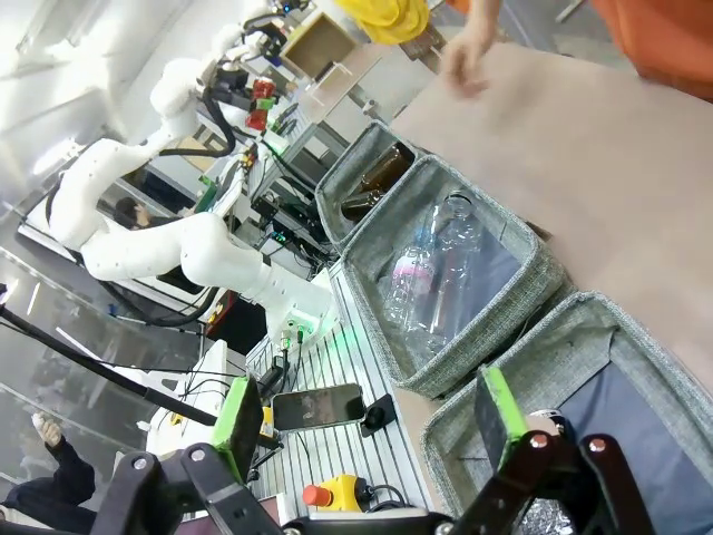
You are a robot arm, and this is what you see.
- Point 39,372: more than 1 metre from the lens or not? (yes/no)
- yes
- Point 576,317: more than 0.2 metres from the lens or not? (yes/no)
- yes
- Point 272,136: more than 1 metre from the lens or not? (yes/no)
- yes
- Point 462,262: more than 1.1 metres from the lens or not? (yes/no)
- no
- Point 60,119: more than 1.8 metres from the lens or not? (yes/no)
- yes
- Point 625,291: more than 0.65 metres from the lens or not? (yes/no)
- no
